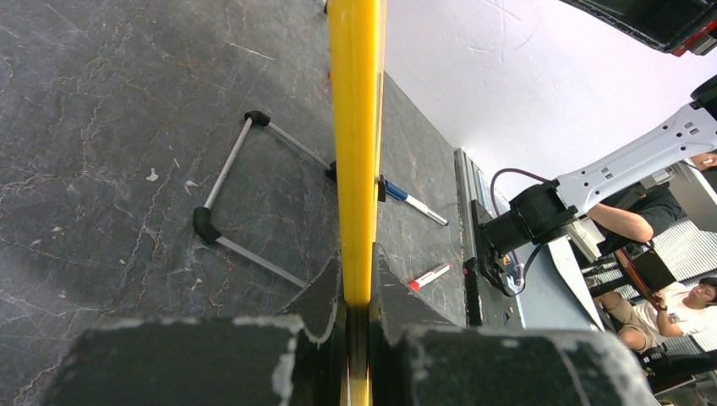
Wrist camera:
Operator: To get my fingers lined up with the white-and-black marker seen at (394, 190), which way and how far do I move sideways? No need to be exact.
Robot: 4 cm to the right, more or less.
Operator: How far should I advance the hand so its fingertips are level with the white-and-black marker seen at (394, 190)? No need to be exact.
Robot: Roughly 23 cm.
